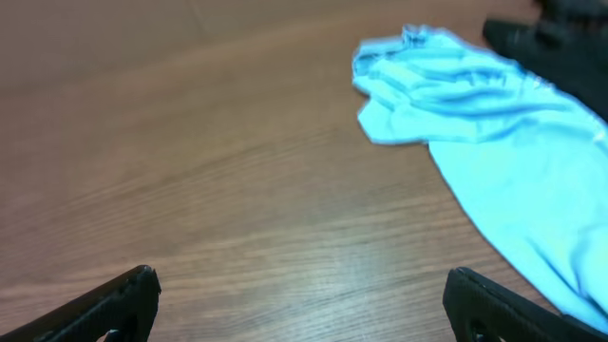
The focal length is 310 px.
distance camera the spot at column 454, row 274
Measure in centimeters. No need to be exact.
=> 9 centimeters.
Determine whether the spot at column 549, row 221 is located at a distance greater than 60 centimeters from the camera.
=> no
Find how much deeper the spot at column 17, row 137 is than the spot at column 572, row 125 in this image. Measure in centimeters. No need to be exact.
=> Roughly 18 centimeters.
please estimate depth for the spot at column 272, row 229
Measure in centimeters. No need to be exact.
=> The camera is 32 centimeters from the spot at column 272, row 229.
